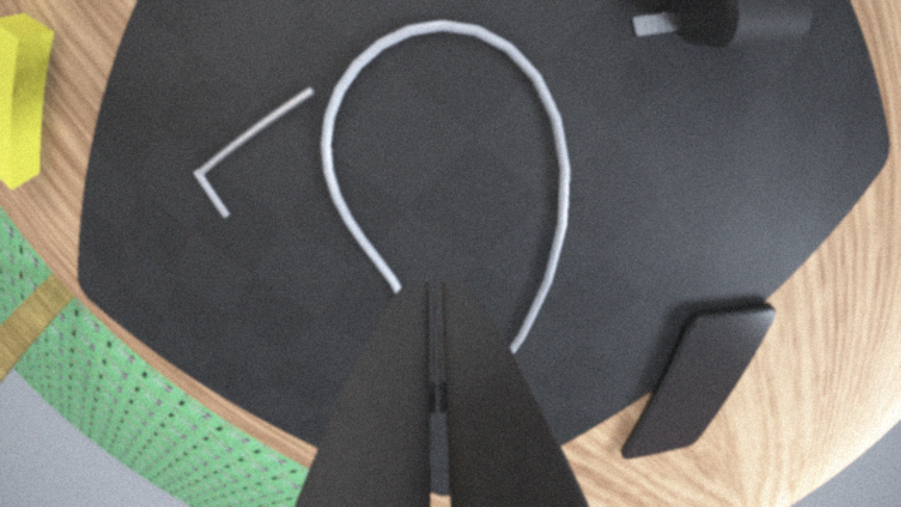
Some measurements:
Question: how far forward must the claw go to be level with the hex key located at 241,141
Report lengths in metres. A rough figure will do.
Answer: 0.05 m

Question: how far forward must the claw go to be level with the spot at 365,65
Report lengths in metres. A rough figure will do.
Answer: 0.05 m

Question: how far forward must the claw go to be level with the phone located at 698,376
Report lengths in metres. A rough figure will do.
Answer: 0.04 m

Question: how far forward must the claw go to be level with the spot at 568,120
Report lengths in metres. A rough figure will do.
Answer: 0.05 m

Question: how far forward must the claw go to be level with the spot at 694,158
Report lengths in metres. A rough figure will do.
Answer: 0.04 m

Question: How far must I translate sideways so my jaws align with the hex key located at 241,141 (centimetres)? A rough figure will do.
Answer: Left by 8 cm

